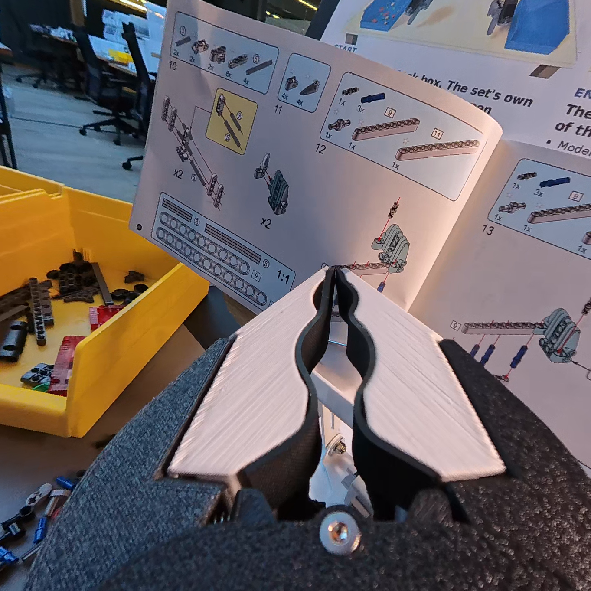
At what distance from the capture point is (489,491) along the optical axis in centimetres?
5.6

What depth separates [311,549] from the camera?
4.9cm

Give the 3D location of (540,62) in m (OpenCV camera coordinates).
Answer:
(0.104, -0.098, 0.140)

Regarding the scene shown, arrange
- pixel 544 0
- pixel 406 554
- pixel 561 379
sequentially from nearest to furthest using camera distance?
pixel 406 554 → pixel 561 379 → pixel 544 0

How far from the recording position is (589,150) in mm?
124

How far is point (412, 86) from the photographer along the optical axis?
5.41 inches

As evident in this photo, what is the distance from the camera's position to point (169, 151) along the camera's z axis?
0.210m

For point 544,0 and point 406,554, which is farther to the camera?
point 544,0

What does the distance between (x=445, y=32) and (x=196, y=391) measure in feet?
0.645

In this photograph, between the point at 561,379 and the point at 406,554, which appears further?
the point at 561,379

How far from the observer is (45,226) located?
0.484 metres

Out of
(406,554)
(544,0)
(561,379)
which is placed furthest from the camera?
(544,0)

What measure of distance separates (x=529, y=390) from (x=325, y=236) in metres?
0.106

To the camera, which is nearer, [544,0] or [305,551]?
[305,551]

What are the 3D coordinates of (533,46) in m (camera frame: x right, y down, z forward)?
(0.103, -0.107, 0.143)

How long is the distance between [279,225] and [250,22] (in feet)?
0.301

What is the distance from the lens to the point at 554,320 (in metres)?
0.121

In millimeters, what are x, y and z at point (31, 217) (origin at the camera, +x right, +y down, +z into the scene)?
(-305, -89, 463)

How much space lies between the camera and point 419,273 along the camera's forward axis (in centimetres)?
14.8

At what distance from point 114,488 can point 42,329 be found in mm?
397

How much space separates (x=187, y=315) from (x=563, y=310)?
1.380ft

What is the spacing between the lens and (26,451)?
0.290m

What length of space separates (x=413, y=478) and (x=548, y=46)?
18.0cm
